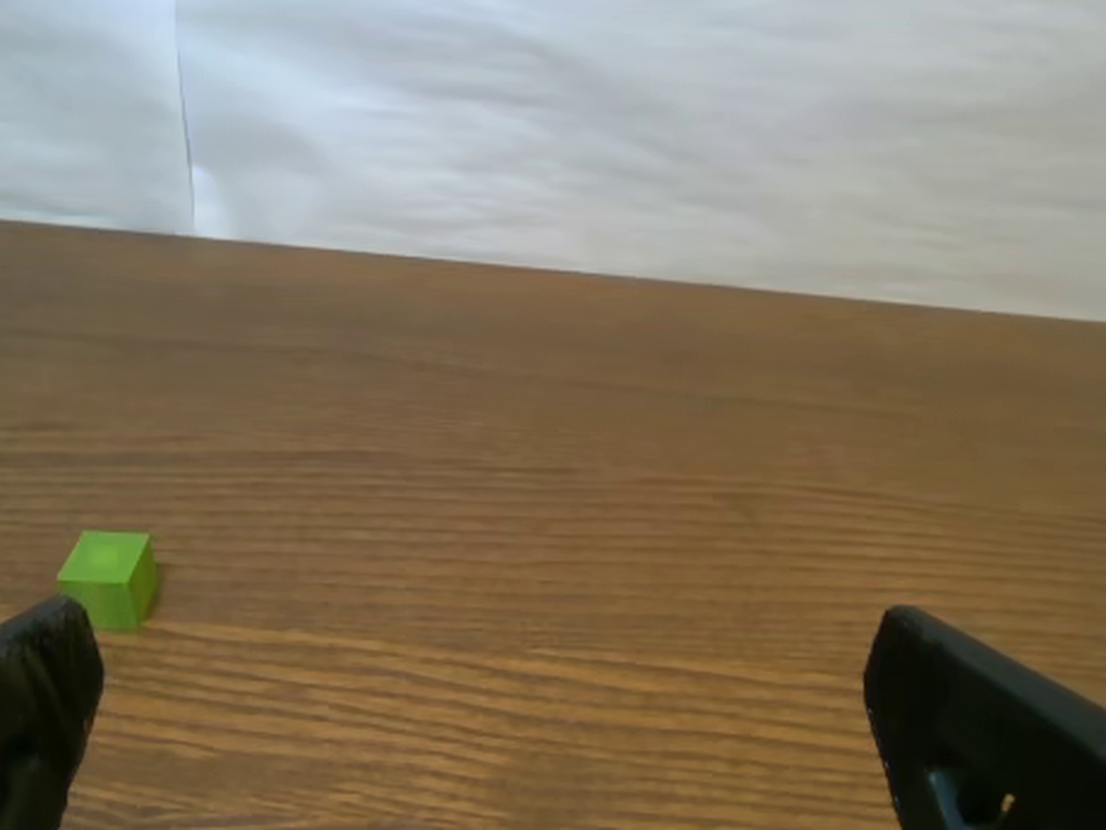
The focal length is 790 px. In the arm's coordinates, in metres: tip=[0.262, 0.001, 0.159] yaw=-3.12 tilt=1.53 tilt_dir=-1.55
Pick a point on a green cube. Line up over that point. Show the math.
Green cube: pixel (106, 579)
Where the gripper would land: below the picture
Offset right in the picture ≈ -0.133 m
Offset up in the picture ≈ 0.150 m
Picture right, in the arm's axes = (cos(yaw), sin(yaw)) = (cos(-3.12), sin(-3.12)) = (-1.000, -0.022)
Picture up, in the arm's axes = (-sin(yaw), cos(yaw)) = (0.022, -1.000)
Move = offset right × picture right + offset up × picture up = -0.133 × (-1.000, -0.022) + 0.150 × (0.022, -1.000) = (0.136, -0.147) m
New position = tip + move = (0.262, 0.001) + (0.136, -0.147) = (0.398, -0.146) m
Distance to move = √(0.136² + (-0.147)²) = 0.200 m
Lined up before the move (within 0.02 m)? 0.200 ≥ 0.02, so no
